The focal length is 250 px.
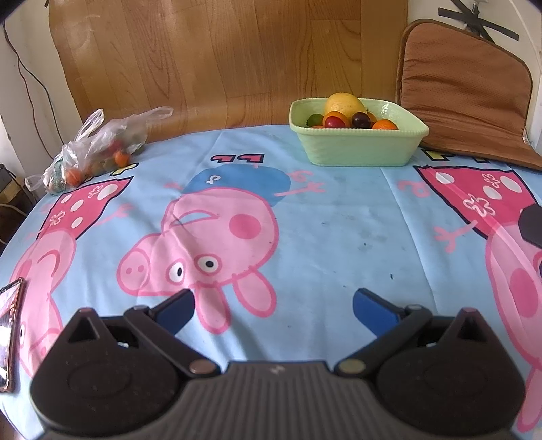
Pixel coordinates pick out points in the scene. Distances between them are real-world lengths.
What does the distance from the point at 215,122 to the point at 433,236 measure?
17.28 inches

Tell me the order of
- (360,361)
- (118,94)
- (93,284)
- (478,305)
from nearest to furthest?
(360,361) < (478,305) < (93,284) < (118,94)

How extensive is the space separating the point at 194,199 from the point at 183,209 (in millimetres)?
18

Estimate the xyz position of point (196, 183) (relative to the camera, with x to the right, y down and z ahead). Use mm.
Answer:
(-100, -61, 299)

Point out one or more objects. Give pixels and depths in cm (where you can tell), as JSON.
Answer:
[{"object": "brown cushion", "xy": [467, 95], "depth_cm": 34.7}, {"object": "wood-pattern sheet", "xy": [220, 61], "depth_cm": 38.8}, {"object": "clear plastic bag", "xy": [98, 149]}, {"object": "blue cartoon-pig tablecloth", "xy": [322, 220], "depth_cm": 22.9}, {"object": "yellow lemon", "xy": [344, 103], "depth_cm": 31.5}, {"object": "phone", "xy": [10, 332]}]

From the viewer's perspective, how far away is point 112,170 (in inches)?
15.20

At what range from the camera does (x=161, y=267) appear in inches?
8.13

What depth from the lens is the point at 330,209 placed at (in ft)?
0.783

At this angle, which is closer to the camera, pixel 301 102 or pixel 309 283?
pixel 309 283

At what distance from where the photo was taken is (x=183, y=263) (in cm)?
20.3

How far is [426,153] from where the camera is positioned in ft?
1.018

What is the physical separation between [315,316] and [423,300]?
81 mm

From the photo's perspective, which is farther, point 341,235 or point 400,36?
point 400,36

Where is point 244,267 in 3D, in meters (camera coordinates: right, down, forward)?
(-0.026, 0.028, 0.200)

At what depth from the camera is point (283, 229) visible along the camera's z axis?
225 millimetres

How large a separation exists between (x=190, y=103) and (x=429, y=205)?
0.477m

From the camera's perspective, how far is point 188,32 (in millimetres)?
340

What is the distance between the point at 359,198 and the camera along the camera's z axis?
24.6cm
